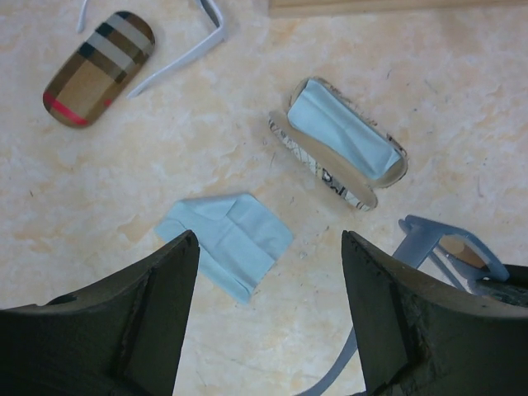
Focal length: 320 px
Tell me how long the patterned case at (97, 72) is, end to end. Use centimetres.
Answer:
Looks like 15.8 cm.
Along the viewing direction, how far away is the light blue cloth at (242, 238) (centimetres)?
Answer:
I'd say 38.1 cm.
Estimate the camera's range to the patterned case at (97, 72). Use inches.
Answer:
I'd say 14.6 in.
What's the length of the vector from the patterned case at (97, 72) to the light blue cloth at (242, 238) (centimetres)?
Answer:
About 25.8 cm.
